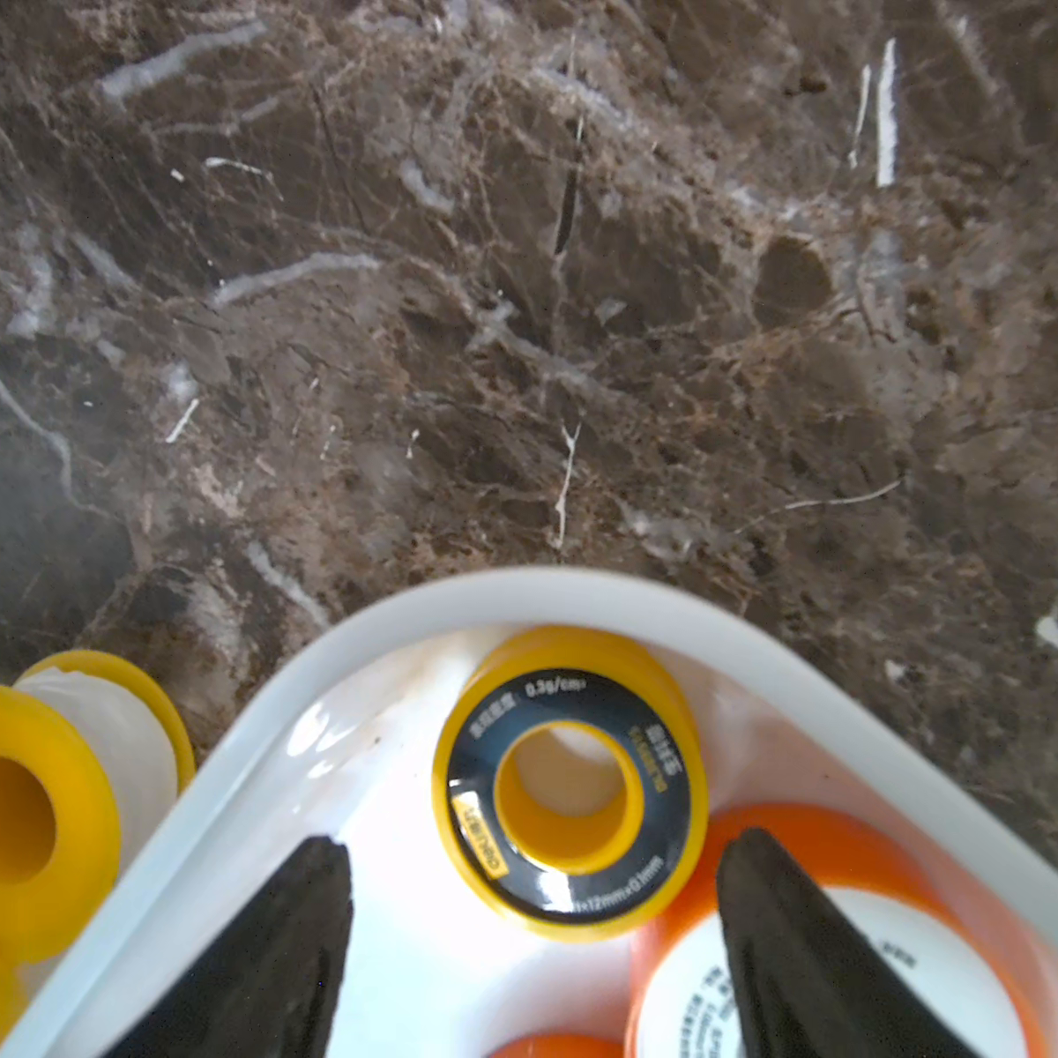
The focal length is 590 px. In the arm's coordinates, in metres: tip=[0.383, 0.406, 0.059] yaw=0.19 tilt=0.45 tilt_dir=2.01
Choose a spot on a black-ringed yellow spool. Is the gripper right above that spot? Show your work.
Black-ringed yellow spool: pixel (580, 872)
Going straight down, the gripper lands at: (557, 762)
Gap right in the picture ~ 0.006 m
Gap up in the picture ~ -0.013 m
Picture right, in the arm's axes = (cos(yaw), sin(yaw)) = (cos(0.19), sin(0.19)) = (0.982, 0.189)
Picture up, in the arm's axes = (-sin(yaw), cos(yaw)) = (-0.189, 0.982)
Move = gap right * picture right + gap up * picture up = 0.006 * (0.982, 0.189) + (-0.013) * (-0.189, 0.982) = (0.008, -0.012) m
Goal = tip + move = (0.383, 0.406) + (0.008, -0.012) = (0.391, 0.394) m
Distance to move = sqrt(0.008**2 + (-0.012)**2) = 0.014 m
Lined up (within 0.02 m)? 0.014 < 0.02, so yes
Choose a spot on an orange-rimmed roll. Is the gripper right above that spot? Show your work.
Orange-rimmed roll: pixel (875, 883)
Going straight down, the gripper lands at: (557, 762)
Gap right in the picture ~ 0.058 m
Gap up in the picture ~ -0.007 m
Picture right, in the arm's axes = (cos(yaw), sin(yaw)) = (cos(0.19), sin(0.19)) = (0.982, 0.189)
Picture up, in the arm's axes = (-sin(yaw), cos(yaw)) = (-0.189, 0.982)
Move = gap right * picture right + gap up * picture up = 0.058 * (0.982, 0.189) + (-0.007) * (-0.189, 0.982) = (0.058, 0.004) m
Goal = tip + move = (0.383, 0.406) + (0.058, 0.004) = (0.441, 0.410) m
Distance to move = sqrt(0.058**2 + 0.004**2) = 0.058 m
Lined up (within 0.02 m)? 0.058 >= 0.02, so no
